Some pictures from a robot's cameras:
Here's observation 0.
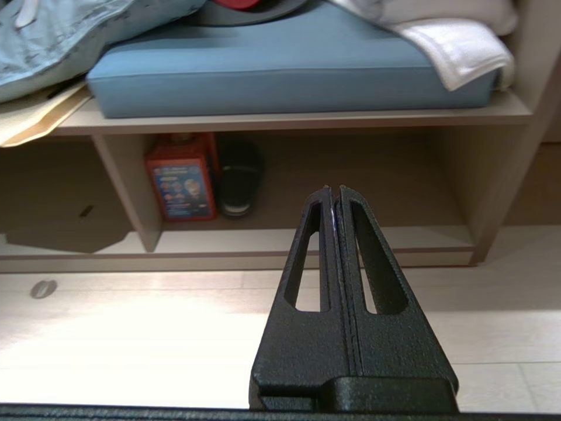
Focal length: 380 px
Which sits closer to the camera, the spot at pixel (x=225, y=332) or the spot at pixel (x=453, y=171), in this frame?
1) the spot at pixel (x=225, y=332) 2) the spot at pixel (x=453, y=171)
1
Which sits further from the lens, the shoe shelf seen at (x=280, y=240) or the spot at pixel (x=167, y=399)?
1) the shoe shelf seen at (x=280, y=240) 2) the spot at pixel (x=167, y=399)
1
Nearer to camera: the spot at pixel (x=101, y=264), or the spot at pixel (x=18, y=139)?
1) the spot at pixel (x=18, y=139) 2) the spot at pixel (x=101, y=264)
1
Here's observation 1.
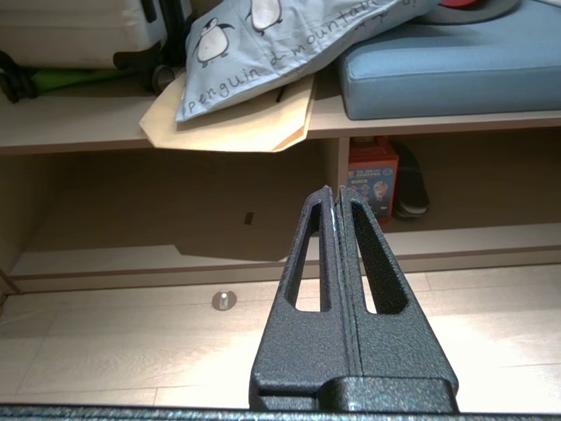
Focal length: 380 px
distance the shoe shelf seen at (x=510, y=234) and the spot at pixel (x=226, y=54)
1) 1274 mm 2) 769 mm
2
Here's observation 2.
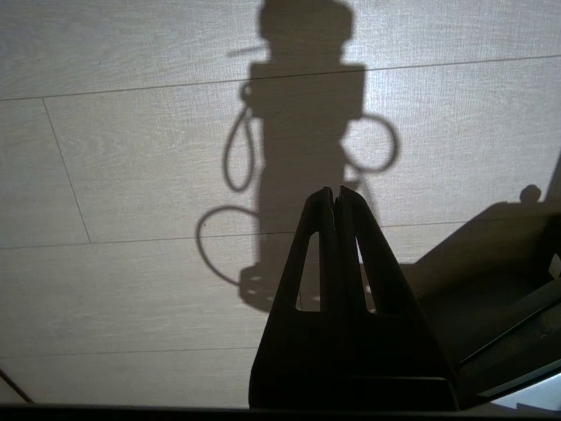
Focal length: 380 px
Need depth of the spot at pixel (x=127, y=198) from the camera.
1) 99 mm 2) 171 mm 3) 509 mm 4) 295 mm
3
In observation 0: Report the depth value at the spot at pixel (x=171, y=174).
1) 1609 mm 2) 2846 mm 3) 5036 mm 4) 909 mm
4
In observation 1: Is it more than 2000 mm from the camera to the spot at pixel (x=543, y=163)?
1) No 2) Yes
1
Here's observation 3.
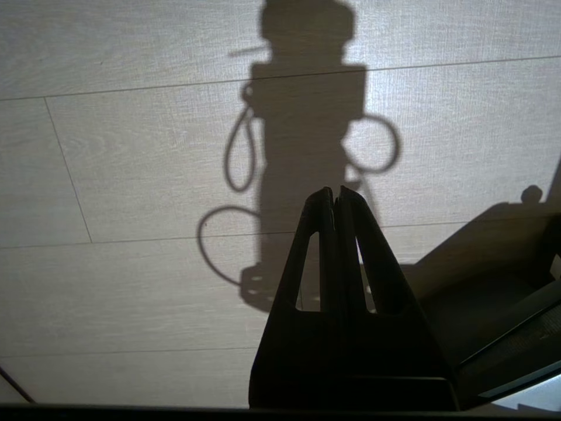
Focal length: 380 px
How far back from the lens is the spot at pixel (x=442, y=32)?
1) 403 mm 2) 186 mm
1
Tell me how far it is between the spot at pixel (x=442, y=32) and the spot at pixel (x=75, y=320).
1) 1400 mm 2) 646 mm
2
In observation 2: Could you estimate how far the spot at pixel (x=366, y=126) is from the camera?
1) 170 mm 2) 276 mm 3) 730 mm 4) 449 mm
4
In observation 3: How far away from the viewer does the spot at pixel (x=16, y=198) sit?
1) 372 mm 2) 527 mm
2
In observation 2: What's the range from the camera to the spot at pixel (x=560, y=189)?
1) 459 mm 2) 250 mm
1
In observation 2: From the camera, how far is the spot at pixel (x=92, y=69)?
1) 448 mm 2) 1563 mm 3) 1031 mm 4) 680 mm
1
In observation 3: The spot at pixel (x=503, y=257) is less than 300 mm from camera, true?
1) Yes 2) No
2
